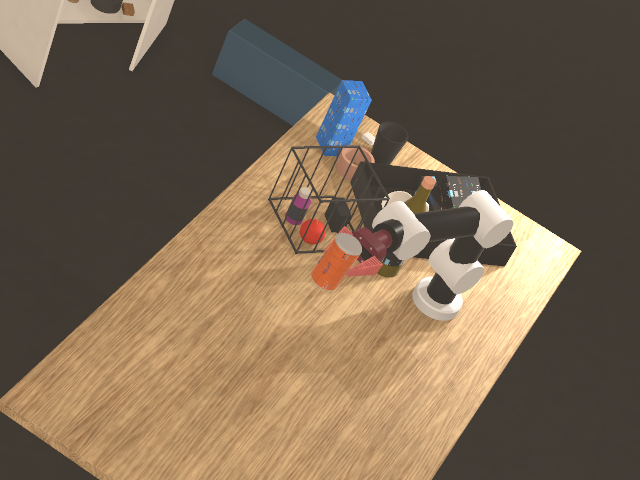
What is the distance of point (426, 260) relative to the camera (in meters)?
4.006

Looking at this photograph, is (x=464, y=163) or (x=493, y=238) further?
(x=464, y=163)

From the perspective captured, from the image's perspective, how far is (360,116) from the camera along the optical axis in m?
4.099

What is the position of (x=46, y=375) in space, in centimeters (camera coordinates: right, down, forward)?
(-57.5, 28.5, 330.8)

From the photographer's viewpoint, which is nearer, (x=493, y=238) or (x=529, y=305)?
(x=493, y=238)

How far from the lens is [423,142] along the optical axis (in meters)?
6.000

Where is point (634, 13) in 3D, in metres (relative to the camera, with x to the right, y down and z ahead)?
(1.459, -1.051, 7.296)

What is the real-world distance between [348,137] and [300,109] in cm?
160.9

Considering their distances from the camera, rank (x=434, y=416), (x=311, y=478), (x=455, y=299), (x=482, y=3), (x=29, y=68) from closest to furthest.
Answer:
(x=311, y=478)
(x=434, y=416)
(x=455, y=299)
(x=29, y=68)
(x=482, y=3)

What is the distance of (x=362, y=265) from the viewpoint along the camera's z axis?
3.438m

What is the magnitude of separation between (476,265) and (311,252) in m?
0.410

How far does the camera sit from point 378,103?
19.948ft

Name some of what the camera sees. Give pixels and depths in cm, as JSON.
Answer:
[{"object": "cup", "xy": [388, 142], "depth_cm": 415.3}, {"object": "box", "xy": [343, 116], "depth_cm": 407.8}]

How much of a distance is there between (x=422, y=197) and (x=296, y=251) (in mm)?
341

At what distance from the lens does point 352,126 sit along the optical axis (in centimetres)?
411.7

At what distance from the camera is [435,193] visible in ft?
13.355

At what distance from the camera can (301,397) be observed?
11.537 ft

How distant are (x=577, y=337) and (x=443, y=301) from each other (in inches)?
69.36
